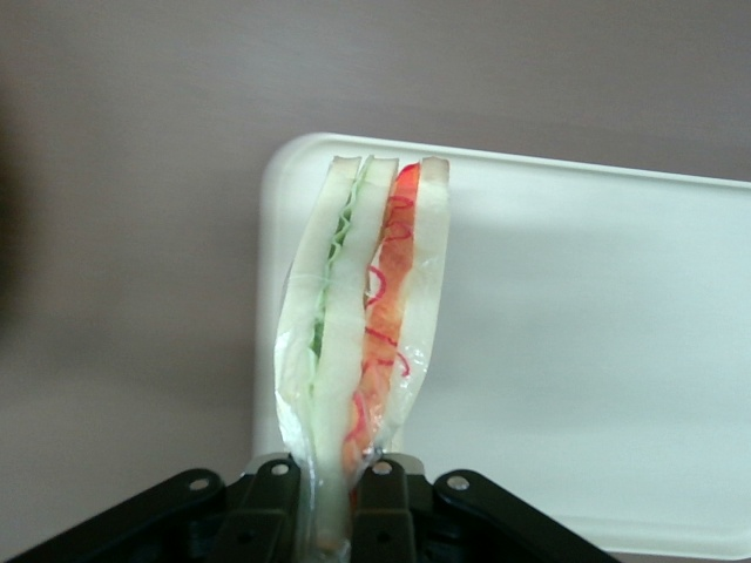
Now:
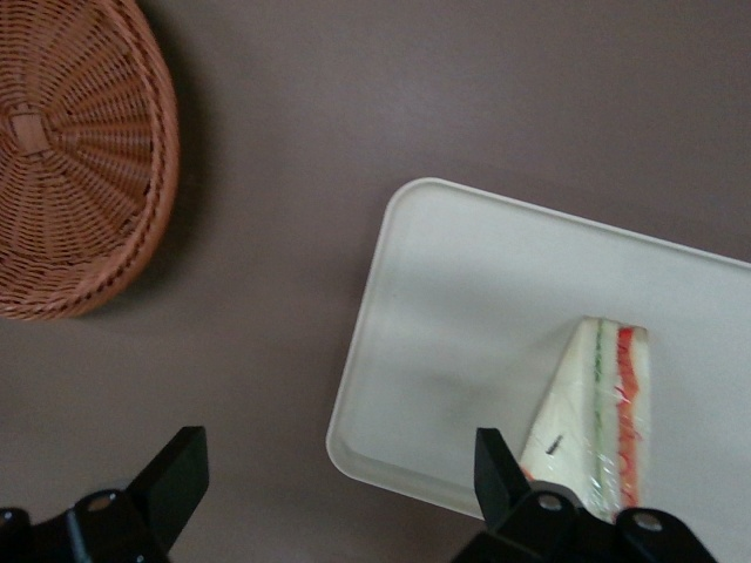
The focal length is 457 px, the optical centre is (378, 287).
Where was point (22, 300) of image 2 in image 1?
out of view
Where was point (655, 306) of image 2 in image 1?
[619, 254]
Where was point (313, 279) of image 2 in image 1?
[187, 297]
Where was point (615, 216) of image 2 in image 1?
[556, 149]
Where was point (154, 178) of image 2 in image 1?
out of view
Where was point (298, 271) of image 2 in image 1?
[164, 290]
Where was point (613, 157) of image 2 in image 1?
[542, 71]
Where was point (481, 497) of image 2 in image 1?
on the gripper
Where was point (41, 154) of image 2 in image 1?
out of view
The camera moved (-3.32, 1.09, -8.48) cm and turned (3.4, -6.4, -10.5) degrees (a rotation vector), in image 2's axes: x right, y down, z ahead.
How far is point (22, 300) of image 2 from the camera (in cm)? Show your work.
Same point in image 1: out of view, so can't triangulate
Estimated depth: about 36.4 cm
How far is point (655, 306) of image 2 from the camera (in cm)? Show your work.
Same point in image 1: (619, 254)
Lens distortion: small
Without the rotation = (619, 254) rotated by (-3.4, 6.4, 10.5) degrees = (688, 332)
Parallax in x = 688 - 655 = 33 px
Pixels from centre = 688 - 378 = 310 px
Depth = (focal length * move right - pixels from centre * move ahead) / parallax = (457 * (-3.32) - 310 * (-8.48)) / 33 = (-1517.24 - (-2628.8)) / 33 = 1111.56 / 33 = 33.7 cm
